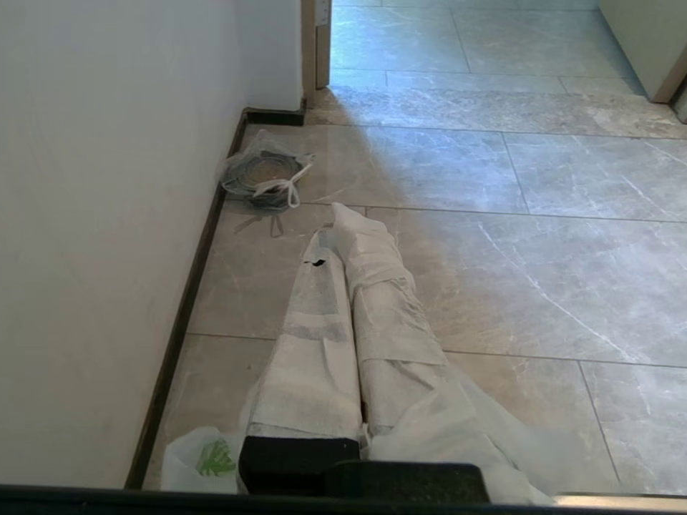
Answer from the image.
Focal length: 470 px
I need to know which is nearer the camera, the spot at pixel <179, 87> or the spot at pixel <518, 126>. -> The spot at pixel <179, 87>
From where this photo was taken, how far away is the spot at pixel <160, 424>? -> Around 0.774 m
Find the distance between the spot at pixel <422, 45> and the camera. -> Around 1.844 m
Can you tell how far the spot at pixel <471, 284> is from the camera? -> Around 1.033 m
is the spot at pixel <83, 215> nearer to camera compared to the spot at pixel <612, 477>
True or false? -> True
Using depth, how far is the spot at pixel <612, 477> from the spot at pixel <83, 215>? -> Around 0.880 m
